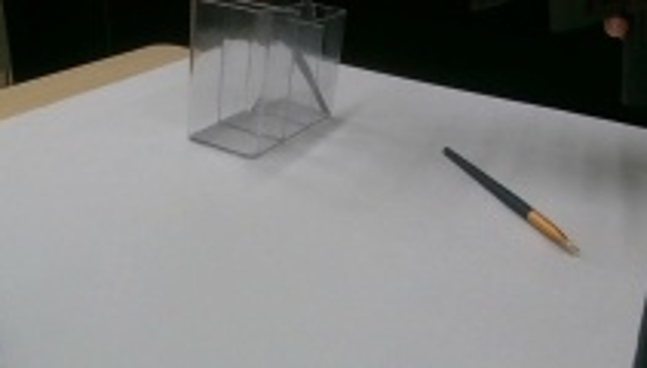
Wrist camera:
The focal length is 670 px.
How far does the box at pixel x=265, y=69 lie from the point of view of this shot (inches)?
around 17.3in
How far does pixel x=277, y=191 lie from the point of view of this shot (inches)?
around 16.5in
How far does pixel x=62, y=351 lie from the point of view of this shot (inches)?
around 10.2in
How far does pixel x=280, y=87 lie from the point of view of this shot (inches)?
around 18.3in
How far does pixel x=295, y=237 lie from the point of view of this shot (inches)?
around 14.6in
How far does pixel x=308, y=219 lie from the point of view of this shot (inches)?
around 15.5in
